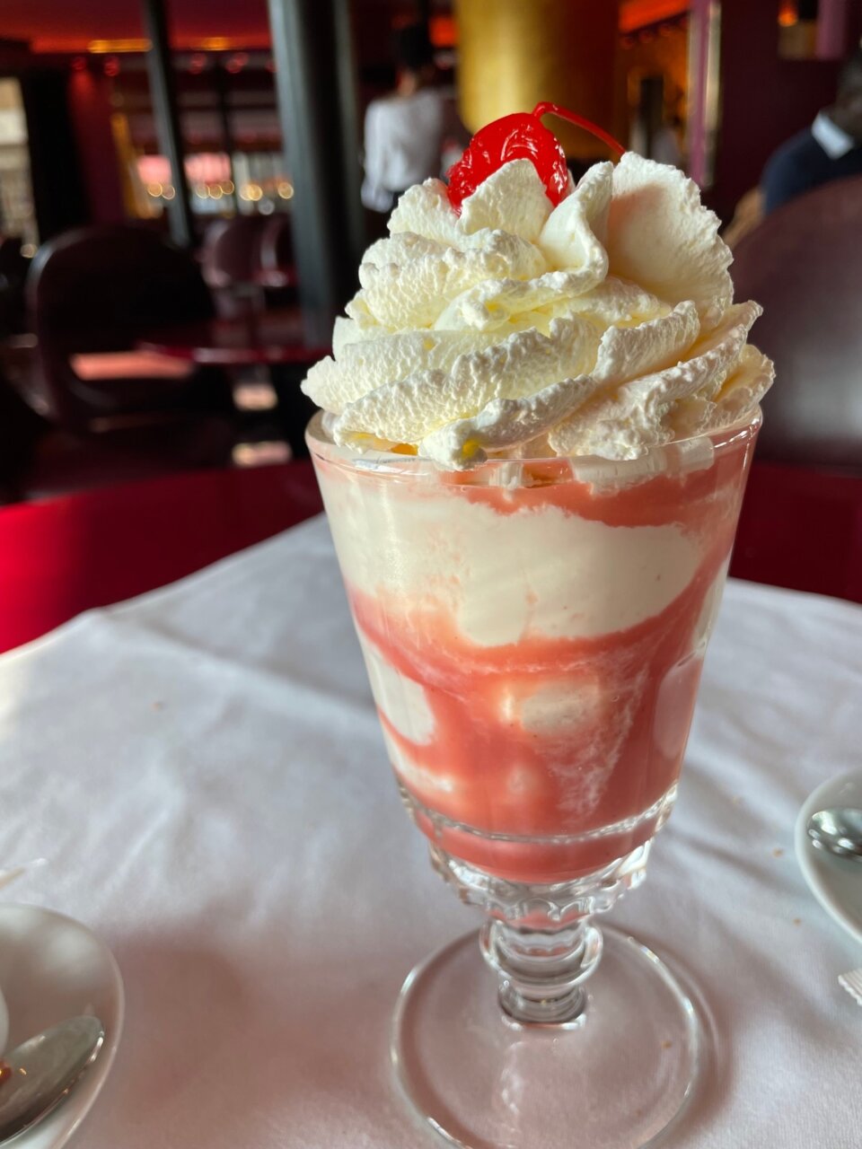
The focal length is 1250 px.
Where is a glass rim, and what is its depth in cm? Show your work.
Pixel: (505, 467)
Edges: (312, 456), (758, 429)
Size in pixels = sqrt((758 - 312)^2 + (456 - 429)^2) = 447 px
True size ≈ 7.9 cm
Distance = focal length * true size / size in pixels = 1250 * 7.9 / 447 = 22.1 cm
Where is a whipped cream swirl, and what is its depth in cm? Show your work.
Pixel: (544, 324)
Edges: (309, 372), (754, 303)
Size in pixels = sqrt((754 - 309)^2 + (372 - 303)^2) = 450 px
True size ≈ 8.5 cm
Distance = focal length * true size / size in pixels = 1250 * 8.5 / 450 = 23.6 cm
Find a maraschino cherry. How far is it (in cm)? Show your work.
Pixel: (520, 147)
Edges: (451, 172), (604, 131)
Size in pixels = sqrt((604 - 451)^2 + (172 - 131)^2) = 158 px
True size ≈ 3.3 cm
Distance = focal length * true size / size in pixels = 1250 * 3.3 / 158 = 26.1 cm
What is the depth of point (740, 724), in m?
0.356
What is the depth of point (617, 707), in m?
0.246
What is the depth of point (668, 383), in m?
0.223
